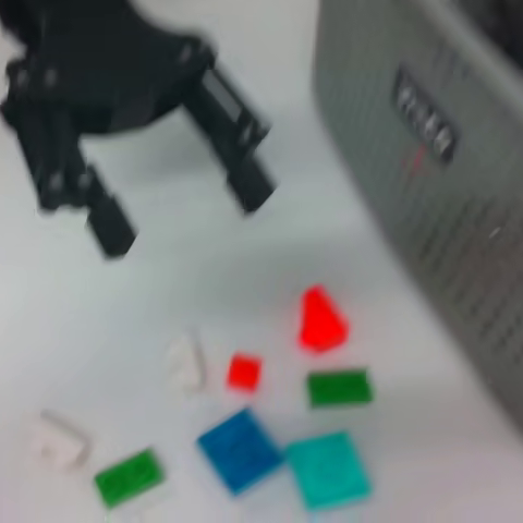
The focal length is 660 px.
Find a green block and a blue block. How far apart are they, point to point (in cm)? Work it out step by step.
Green block: pixel (136, 474), depth ≈ 31.1 cm
Blue block: pixel (241, 451), depth ≈ 31.2 cm
Difference in the image plane ≈ 5.0 cm
Depth difference = 31.2 - 31.1 = 0.1 cm
Total distance = sqrt(difference in the image plane^2 + depth difference^2) = sqrt(5.0^2 + 0.1^2) = 5.0 cm
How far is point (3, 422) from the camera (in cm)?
33.7
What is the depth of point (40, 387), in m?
0.35
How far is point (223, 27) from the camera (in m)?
0.51
